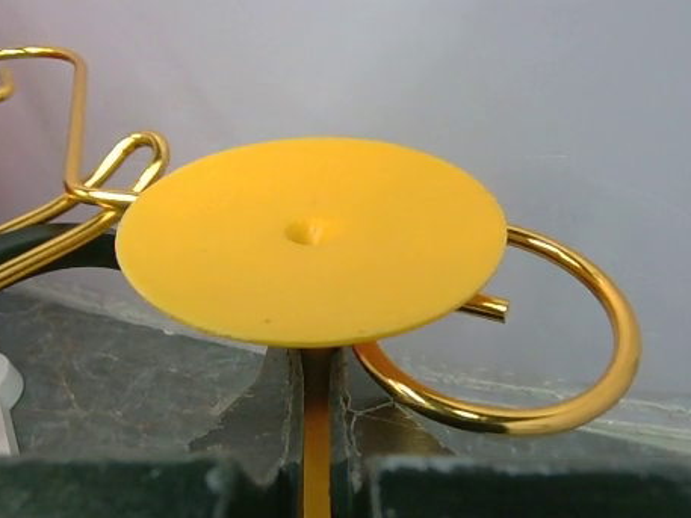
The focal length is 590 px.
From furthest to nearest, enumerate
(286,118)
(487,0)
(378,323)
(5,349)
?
(5,349)
(286,118)
(487,0)
(378,323)

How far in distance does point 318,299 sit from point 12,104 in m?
0.407

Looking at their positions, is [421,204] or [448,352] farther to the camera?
[448,352]

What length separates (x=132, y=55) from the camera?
13.96 inches

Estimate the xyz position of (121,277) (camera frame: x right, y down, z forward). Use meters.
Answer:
(-0.192, 0.016, 0.499)

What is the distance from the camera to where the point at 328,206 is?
12.0 cm

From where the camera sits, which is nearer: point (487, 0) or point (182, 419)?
point (487, 0)

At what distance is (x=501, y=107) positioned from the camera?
305 mm

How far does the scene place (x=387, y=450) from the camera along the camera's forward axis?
7.5 cm

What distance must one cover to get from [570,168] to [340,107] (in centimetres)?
12.7

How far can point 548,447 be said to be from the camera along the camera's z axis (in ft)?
1.282

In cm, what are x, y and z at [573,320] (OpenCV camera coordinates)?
(14.4, 3.9, 37.5)

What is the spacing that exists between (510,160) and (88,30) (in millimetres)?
260

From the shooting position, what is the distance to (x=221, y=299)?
0.095 meters

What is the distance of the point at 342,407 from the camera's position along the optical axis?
93 millimetres

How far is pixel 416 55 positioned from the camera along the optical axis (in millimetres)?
301

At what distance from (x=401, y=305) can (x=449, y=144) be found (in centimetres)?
24.6

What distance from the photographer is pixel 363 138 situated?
13.33 inches

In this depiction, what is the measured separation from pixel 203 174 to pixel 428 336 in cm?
31.5

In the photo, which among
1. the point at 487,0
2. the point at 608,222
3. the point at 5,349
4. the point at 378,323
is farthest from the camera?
the point at 5,349

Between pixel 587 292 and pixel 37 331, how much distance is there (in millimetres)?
452

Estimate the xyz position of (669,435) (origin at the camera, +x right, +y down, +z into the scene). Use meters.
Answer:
(0.214, 0.117, 0.390)

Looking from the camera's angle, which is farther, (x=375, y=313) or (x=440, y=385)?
(x=440, y=385)
